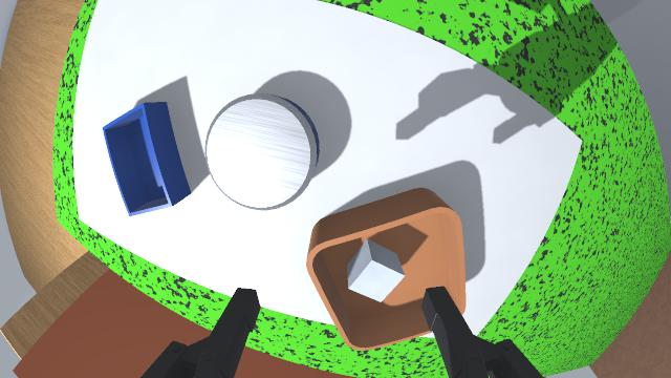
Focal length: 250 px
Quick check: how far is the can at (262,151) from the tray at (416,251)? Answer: About 0.165 metres.
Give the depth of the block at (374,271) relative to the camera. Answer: About 0.189 metres.
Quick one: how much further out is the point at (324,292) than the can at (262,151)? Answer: About 0.027 metres.
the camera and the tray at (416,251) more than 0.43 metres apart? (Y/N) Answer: N.
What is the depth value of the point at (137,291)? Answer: About 0.445 metres.
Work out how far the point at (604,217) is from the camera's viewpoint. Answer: About 0.223 metres.
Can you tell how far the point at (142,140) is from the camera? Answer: About 0.189 metres.
